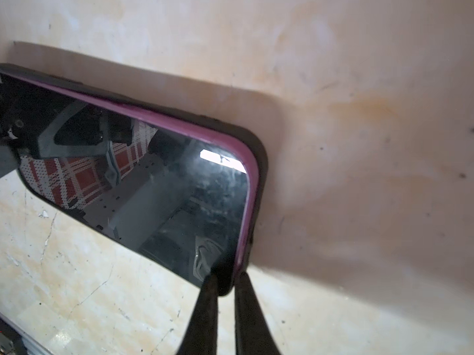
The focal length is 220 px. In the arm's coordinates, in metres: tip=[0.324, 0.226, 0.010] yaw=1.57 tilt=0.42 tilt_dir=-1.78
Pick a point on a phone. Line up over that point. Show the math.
Phone: pixel (156, 174)
Going straight down, the gripper lands at: (233, 269)
Error right in the picture ≈ -0.028 m
Error up in the picture ≈ 0.046 m
Picture right, in the arm's axes = (cos(yaw), sin(yaw)) = (cos(1.57), sin(1.57)) = (0.001, 1.000)
Picture up, in the arm's axes = (-sin(yaw), cos(yaw)) = (-1.000, 0.001)
Move = error right × picture right + error up × picture up = -0.028 × (0.001, 1.000) + 0.046 × (-1.000, 0.001) = (-0.046, -0.028) m
New position = tip + move = (0.324, 0.226) + (-0.046, -0.028) = (0.278, 0.198) m
Distance to move = √((-0.046)² + (-0.028)²) = 0.054 m
Lined up to begin with (within 0.02 m)? 0.054 ≥ 0.02, so no
